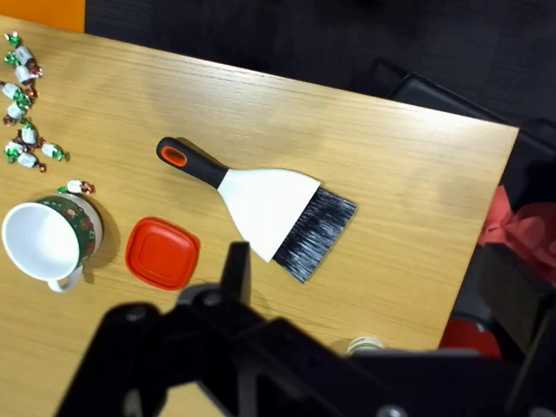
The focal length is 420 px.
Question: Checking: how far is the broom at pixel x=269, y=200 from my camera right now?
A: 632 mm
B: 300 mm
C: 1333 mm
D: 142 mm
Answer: A

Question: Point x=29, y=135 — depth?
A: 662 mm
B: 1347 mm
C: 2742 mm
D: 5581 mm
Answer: A

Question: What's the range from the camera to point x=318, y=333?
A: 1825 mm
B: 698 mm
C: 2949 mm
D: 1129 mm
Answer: B

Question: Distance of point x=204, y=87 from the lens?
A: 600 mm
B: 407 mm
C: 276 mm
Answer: A

